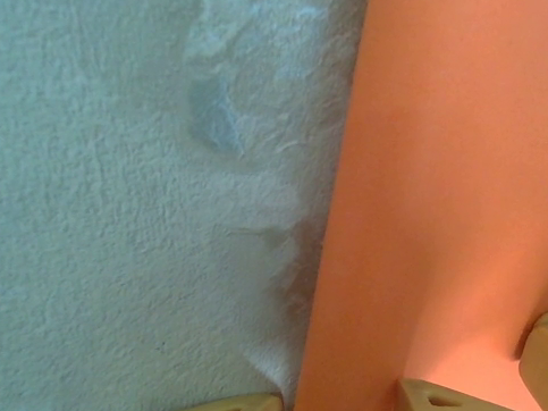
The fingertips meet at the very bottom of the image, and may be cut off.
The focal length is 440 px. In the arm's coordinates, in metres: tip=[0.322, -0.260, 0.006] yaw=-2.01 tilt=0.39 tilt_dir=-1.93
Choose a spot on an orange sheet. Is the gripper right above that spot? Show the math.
Orange sheet: pixel (517, 125)
Where the gripper would land: (327, 400)
Gap right in the image ≈ 0.035 m
Gap up in the image ≈ 0.056 m
Image right, in the arm's axes = (cos(yaw), sin(yaw)) = (cos(-2.01), sin(-2.01)) = (-0.425, -0.905)
Image up, in the arm's axes = (-sin(yaw), cos(yaw)) = (0.905, -0.425)
Move = gap right * image right + gap up * image up = 0.035 * (-0.425, -0.905) + 0.056 * (0.905, -0.425) = (0.036, -0.055) m
Target = tip + move = (0.322, -0.260) + (0.036, -0.055) = (0.358, -0.315) m
Distance to move = sqrt(0.036^2 + (-0.055)^2) = 0.066 m
Lined up (within 0.02 m)? 0.066 >= 0.02, so no
